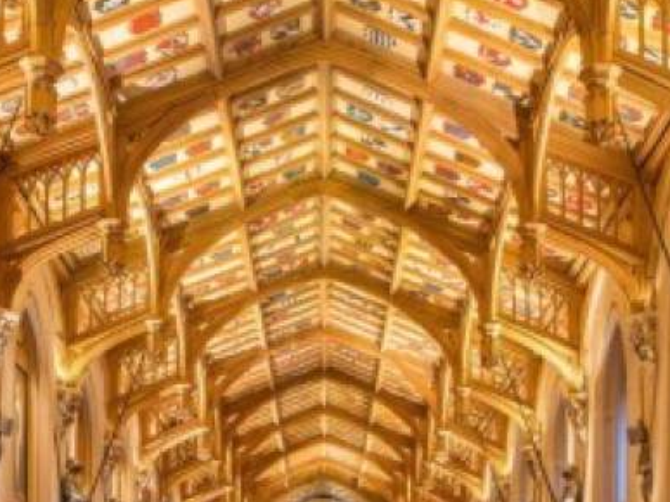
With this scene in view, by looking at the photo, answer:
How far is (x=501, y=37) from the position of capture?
81.5 feet

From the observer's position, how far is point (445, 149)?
30084 millimetres

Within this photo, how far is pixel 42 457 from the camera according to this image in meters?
29.7

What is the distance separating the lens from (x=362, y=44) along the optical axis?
2749cm

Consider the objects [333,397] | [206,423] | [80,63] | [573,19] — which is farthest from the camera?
[333,397]

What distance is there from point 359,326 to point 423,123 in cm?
1636

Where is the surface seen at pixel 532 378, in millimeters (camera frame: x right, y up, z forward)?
(3776, -2435, 36845)

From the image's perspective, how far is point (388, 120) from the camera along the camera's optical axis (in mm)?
30277

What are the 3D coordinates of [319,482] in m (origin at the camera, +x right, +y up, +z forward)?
(-0.55, -8.15, 67.73)

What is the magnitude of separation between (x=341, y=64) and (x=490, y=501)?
2120 cm

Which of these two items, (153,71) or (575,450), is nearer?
(153,71)

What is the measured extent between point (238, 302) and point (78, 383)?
26.3 feet

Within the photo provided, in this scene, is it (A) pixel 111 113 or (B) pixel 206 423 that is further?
(B) pixel 206 423

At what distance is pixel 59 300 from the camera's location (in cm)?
3076

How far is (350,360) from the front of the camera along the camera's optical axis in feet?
164

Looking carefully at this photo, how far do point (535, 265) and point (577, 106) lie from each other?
213 centimetres

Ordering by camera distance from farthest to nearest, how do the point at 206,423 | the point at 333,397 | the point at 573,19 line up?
the point at 333,397, the point at 206,423, the point at 573,19

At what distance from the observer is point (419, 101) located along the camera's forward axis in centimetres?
2852

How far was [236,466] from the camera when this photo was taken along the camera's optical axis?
190ft

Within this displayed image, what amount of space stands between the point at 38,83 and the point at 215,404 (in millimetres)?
27527

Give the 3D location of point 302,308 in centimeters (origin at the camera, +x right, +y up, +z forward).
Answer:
(-76, -133, 4424)

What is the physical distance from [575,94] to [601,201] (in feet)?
5.84

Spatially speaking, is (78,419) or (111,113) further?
(78,419)
